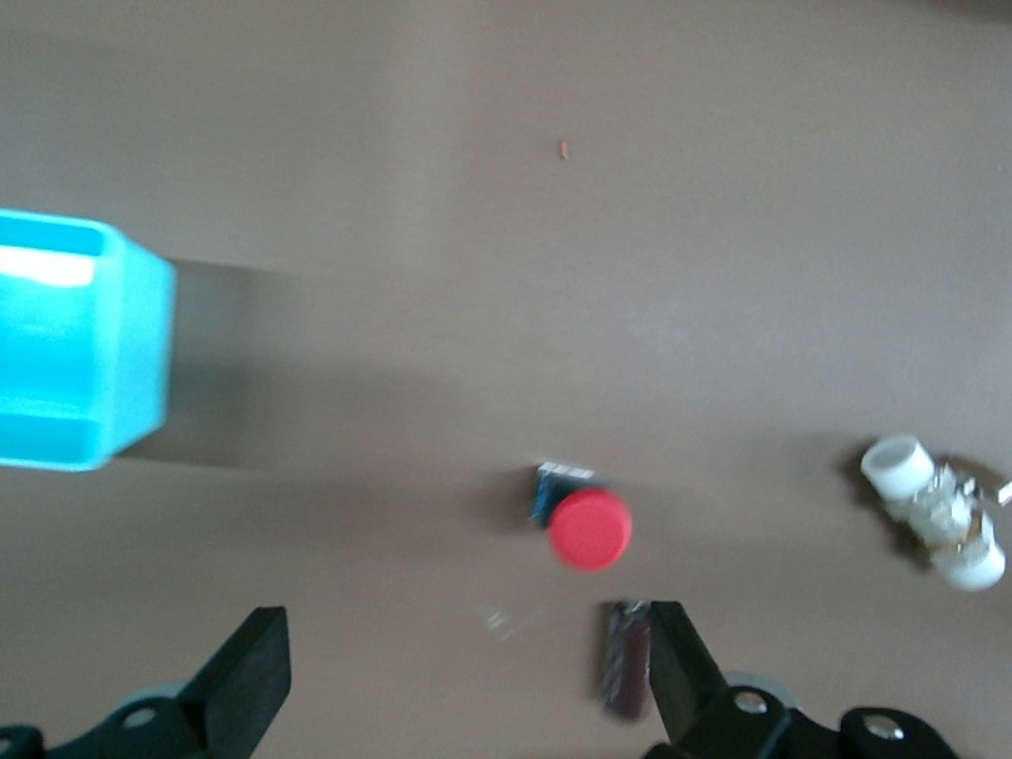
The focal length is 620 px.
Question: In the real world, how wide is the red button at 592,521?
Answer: I'd estimate 41 millimeters.

